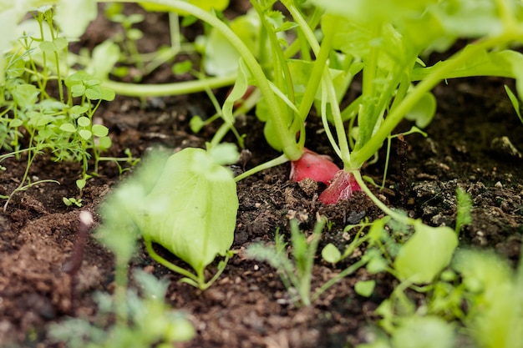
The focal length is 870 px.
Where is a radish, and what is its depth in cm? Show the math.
Position in the image: (313, 168)
Edges: (291, 166), (339, 169)
Apparent span = √((339 - 291)² + (169 - 166)²) = 48 px
True span ≈ 2.1 cm
Depth = focal length × true span / apparent span = 870 × 2.1 / 48 = 38.1 cm
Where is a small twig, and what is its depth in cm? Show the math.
Position in the image: (78, 252)
Edges: (71, 312), (86, 210)
Apparent span = √((86 - 71)² + (312 - 210)²) = 103 px
True span ≈ 3.9 cm
Depth = focal length × true span / apparent span = 870 × 3.9 / 103 = 32.9 cm
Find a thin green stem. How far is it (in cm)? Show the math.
Position in the image: (169, 87)
Edges: (104, 85), (236, 78)
Apparent span = √((236 - 104)² + (85 - 78)²) = 132 px
True span ≈ 6.9 cm
Depth = focal length × true span / apparent span = 870 × 6.9 / 132 = 45.5 cm
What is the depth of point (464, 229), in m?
0.34
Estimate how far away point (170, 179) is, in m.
0.35
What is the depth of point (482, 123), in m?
0.45
